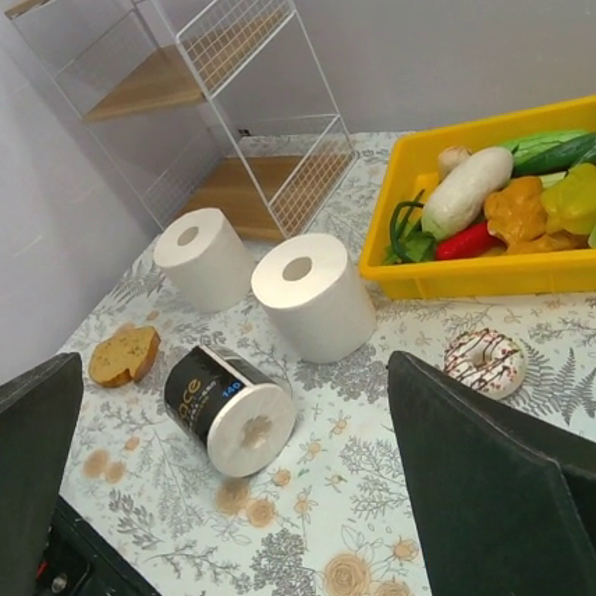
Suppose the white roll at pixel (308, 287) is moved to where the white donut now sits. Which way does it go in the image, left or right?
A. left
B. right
B. right
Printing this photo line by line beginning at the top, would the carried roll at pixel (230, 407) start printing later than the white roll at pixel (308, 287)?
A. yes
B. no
A. yes
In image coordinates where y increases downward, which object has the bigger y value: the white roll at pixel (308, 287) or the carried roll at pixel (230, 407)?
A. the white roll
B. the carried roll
B. the carried roll
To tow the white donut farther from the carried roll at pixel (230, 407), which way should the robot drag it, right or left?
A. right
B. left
A. right
